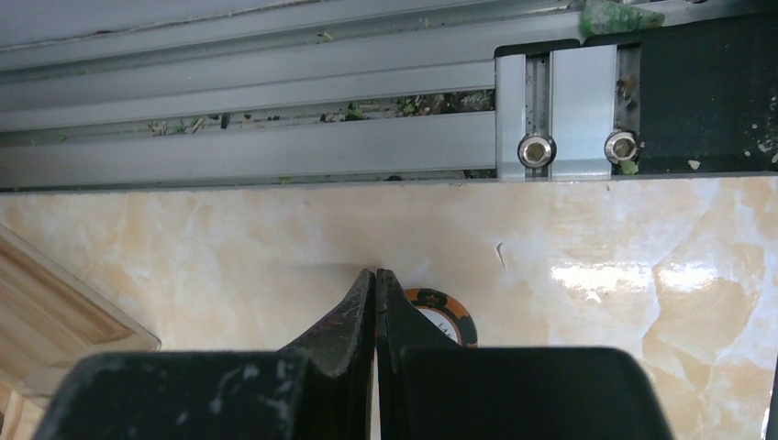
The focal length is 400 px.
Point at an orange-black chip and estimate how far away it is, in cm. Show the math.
Position in the image: (456, 314)
Edges: (418, 288), (477, 340)
Size in the image = √((477 − 418)² + (340 − 288)²) = 79 px
Physical size ≈ 2.9 cm
Depth = focal length × physical size / size in the image = 400 × 2.9 / 79 = 14.7 cm
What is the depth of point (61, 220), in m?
0.189
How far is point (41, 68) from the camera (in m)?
0.235
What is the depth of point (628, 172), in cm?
14.0
